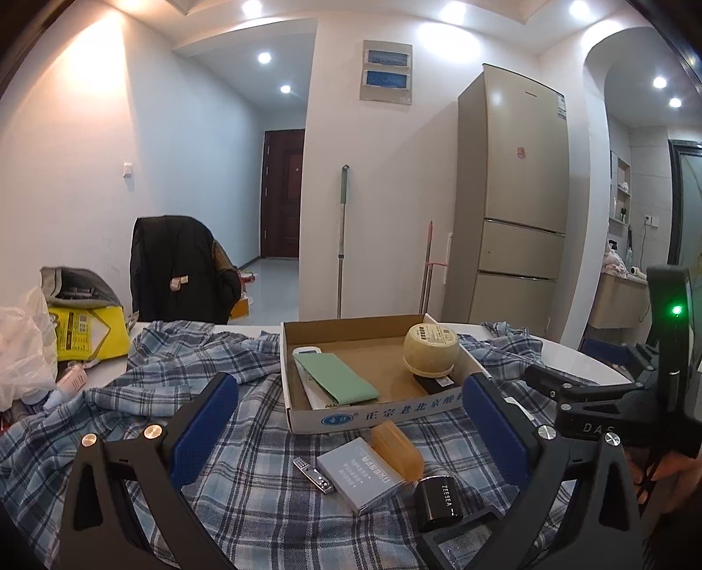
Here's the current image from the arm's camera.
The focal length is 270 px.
### How long would a straight line from the green flat pouch located at (x=335, y=379) to the amber soap bar located at (x=397, y=444) be (metres)? Tell me briefly.
Looks like 0.124 metres.

### Width of the cream round container located at (x=432, y=350) please. (Unit: metres) Tell me briefly.
0.073 metres or so.

### distance from camera to the cream round container located at (x=432, y=350) (metres)? Tell me briefly.
Close to 0.306 metres.

### So how far away from us is the grey flat box located at (x=360, y=473) in this picture (metres)? Tell me briefly.
Looks like 0.187 metres.

